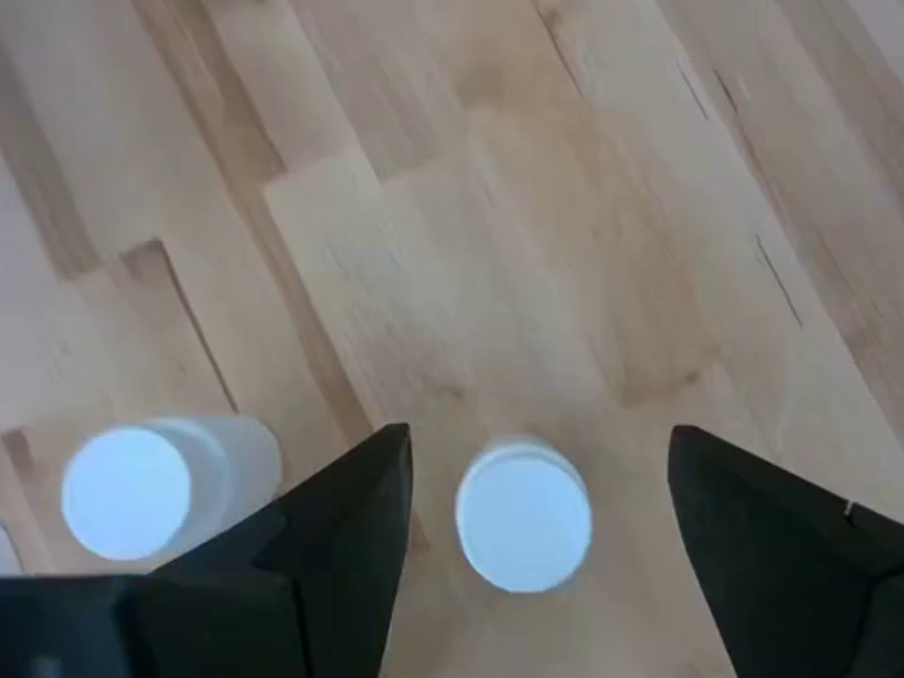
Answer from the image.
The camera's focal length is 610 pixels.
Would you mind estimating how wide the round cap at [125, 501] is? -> 3.4 cm.
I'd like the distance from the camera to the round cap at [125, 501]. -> 16.2 cm.
